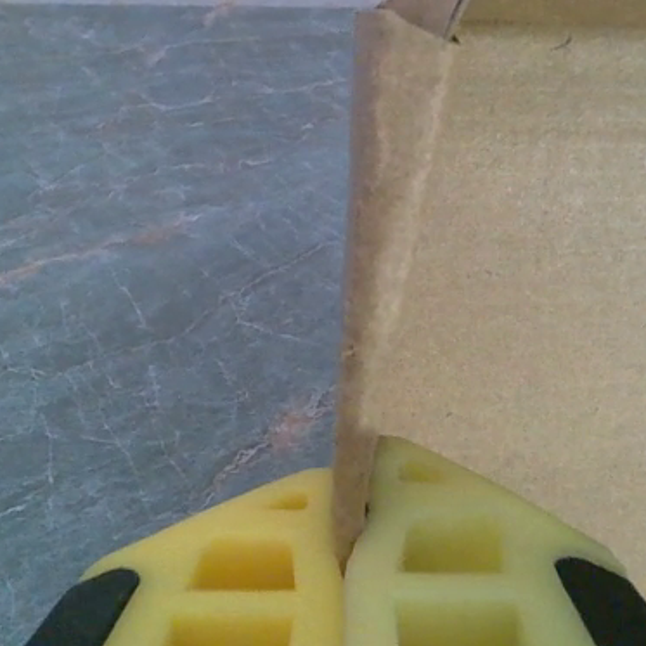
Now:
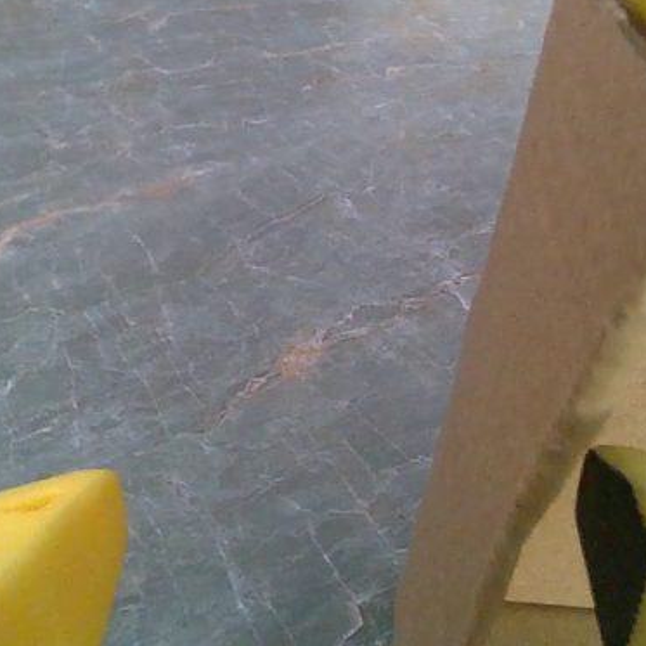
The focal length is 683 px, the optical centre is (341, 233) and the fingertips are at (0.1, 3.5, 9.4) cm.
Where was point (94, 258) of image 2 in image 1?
[79, 312]
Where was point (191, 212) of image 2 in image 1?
[183, 261]
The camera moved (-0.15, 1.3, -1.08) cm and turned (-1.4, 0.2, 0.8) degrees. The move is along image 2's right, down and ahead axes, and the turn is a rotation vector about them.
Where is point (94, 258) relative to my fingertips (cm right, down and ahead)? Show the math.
In image 1: (79, 312)
Lens distortion: small
Without the rotation = (79, 312) rotated by (1.4, -0.2, -0.8) degrees = (78, 299)
Disparity in y = 299 - 258 = 41 px
Pixels from centre = 299 - 233 = 66 px
Depth = (focal length * move down - pixels from centre * move ahead) / disparity = (683 * 1.3 - 66 * (-1.08)) / 41 = (887.9 - (-71.28)) / 41 = 959.18 / 41 = 23.4 cm
Right of the camera = (x - centre x) * depth / focal length = (94 - 341) * 23.4 / 683 = -8.5 cm
Down from the camera = (y - centre y) * depth / focal length = (258 - 233) * 23.4 / 683 = 0.9 cm
From the fingertips = (right, down, depth) - fingertips = (-8.5, 0.9, 23.4) - (0.1, 3.5, 9.4) = (-8.6, -2.6, 14.0) cm
Is that point where the fingertips would close? no
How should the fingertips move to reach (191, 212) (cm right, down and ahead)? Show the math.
In image 1: (183, 261)
Lens distortion: small
Without the rotation = (183, 261) rotated by (1.4, -0.2, -0.8) degrees = (181, 247)
Disparity in y = 247 - 212 = 35 px
Pixels from centre = 247 - 233 = 14 px
Depth = (focal length * move down - pixels from centre * move ahead) / disparity = (683 * 1.3 - 14 * (-1.08)) / 35 = (887.9 - (-15.12)) / 35 = 903.02 / 35 = 25.8 cm
Right of the camera = (x - centre x) * depth / focal length = (191 - 341) * 25.8 / 683 = -5.7 cm
Down from the camera = (y - centre y) * depth / focal length = (212 - 233) * 25.8 / 683 = -0.8 cm
From the fingertips = (right, down, depth) - fingertips = (-5.7, -0.8, 25.8) - (0.1, 3.5, 9.4) = (-5.8, -4.3, 16.4) cm
Is that point where the fingertips would close? no
